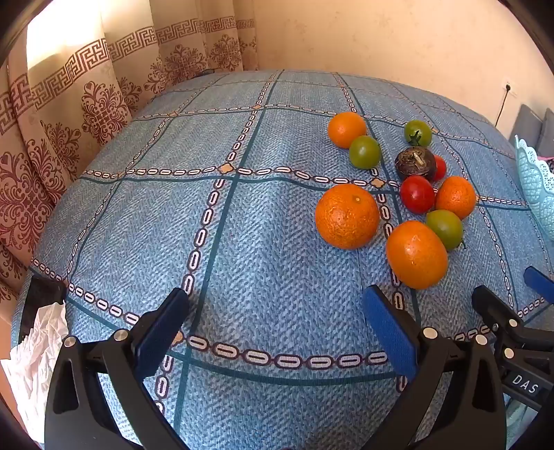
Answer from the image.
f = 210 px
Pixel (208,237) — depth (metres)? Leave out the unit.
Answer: 0.132
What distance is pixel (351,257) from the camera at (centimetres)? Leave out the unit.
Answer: 12.4
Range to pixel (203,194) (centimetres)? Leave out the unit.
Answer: 15.3
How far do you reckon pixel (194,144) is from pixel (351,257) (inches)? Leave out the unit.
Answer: 7.3
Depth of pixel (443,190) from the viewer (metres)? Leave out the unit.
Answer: 0.122
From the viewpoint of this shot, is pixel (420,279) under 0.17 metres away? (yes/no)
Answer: yes
